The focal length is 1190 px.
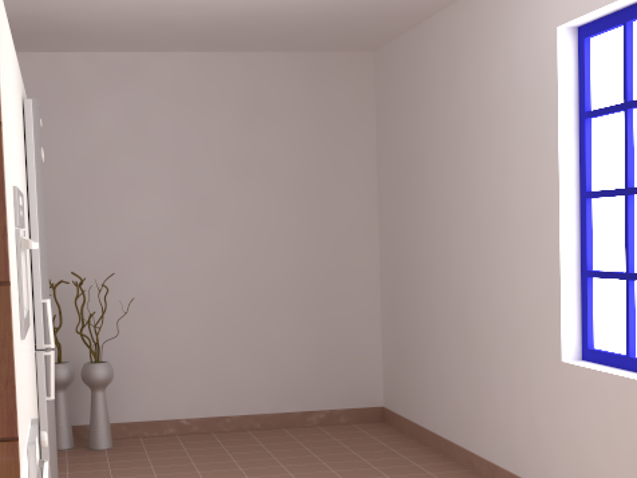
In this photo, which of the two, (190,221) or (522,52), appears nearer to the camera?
(522,52)

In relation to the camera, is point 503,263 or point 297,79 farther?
point 297,79

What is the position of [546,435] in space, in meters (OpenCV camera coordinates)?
(1.03, 0.89, 5.34)

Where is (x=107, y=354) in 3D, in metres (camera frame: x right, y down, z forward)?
(-1.38, 0.75, 7.70)

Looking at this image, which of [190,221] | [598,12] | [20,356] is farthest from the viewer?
[190,221]

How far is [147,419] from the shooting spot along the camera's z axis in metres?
7.75

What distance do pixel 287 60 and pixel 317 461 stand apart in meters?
2.75

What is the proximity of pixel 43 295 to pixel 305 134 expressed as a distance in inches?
130

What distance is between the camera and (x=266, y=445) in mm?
7277

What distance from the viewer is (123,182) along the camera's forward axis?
773 centimetres

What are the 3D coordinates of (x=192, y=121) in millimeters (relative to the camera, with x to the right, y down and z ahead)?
(-826, -764, 7821)

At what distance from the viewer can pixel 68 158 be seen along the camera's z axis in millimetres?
7654

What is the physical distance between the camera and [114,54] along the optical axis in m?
7.72

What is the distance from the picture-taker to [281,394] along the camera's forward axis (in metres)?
7.94

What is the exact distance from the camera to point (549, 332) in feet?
17.4

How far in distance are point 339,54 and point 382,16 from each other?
4.14 ft

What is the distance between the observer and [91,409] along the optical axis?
732 centimetres

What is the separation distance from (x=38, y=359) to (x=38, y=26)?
8.05 feet

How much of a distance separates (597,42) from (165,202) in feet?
11.3

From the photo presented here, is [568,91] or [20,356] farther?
[568,91]

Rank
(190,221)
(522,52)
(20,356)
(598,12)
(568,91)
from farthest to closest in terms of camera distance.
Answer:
1. (190,221)
2. (522,52)
3. (568,91)
4. (598,12)
5. (20,356)

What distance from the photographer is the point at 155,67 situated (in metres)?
7.77

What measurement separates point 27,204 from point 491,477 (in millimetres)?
2716
